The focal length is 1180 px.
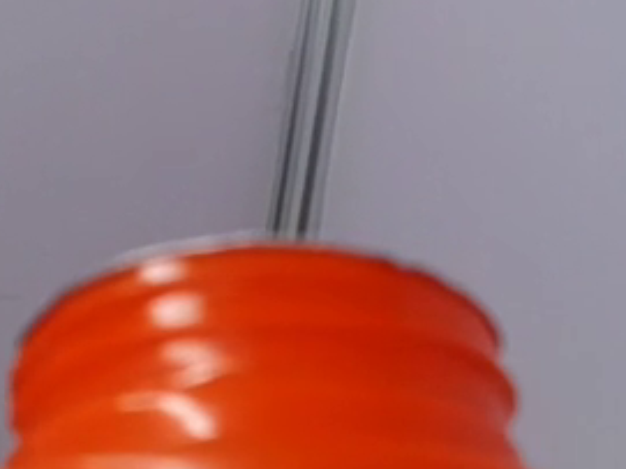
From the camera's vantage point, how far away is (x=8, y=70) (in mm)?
783

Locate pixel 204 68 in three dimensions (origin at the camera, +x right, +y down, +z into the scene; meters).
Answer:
(-0.081, -0.125, 0.877)

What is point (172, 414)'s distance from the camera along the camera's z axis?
0.248 feet

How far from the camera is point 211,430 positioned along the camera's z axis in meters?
0.073

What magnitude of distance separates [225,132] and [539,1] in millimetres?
268

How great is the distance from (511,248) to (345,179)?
0.186 meters

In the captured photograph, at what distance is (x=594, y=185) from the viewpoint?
711 mm

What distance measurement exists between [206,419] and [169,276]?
0.044ft

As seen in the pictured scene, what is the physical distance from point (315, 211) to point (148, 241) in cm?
13.7

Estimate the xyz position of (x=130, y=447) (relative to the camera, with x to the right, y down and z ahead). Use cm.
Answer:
(-1.2, 1.4, 7.5)

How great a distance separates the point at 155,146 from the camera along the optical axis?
865 millimetres

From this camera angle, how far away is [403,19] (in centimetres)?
86.4

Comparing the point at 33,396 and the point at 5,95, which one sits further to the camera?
the point at 5,95

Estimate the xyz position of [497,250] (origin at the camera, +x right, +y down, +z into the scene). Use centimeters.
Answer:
(12.2, 1.0, 77.3)

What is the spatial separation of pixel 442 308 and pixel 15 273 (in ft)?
2.497

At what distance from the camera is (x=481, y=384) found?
0.286ft

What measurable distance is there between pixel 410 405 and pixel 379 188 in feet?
2.615

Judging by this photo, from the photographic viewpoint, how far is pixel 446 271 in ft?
2.665

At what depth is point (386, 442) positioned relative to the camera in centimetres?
7.4
